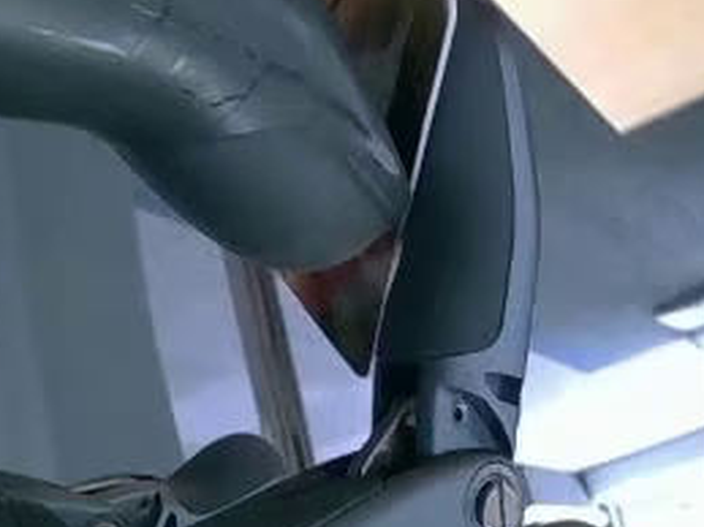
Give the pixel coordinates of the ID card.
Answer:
(392, 47)

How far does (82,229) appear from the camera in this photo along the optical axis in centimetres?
127.0

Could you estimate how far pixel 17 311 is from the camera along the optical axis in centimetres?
115.6

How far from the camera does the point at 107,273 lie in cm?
127.8

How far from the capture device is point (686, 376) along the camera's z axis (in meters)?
4.032

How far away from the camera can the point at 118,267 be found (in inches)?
51.00
